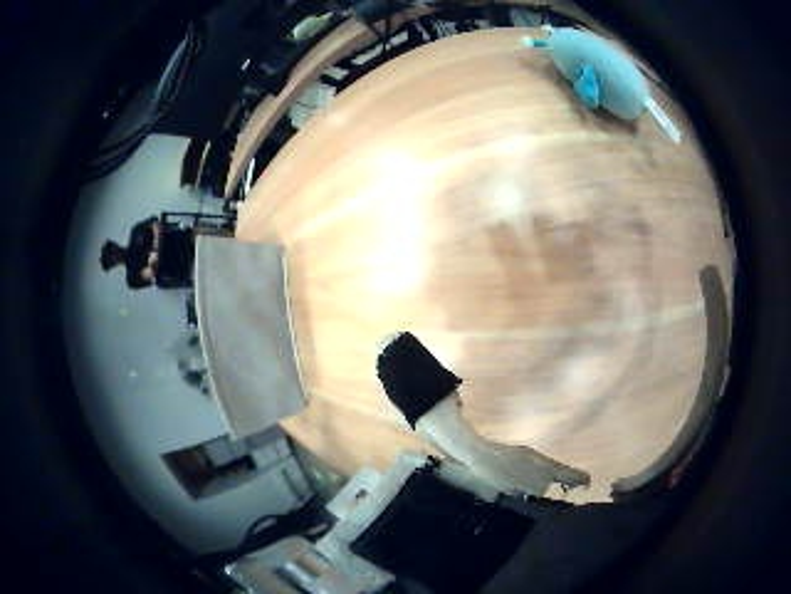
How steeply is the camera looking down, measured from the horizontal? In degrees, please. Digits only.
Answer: 58
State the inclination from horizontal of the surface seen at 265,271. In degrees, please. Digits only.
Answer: 90
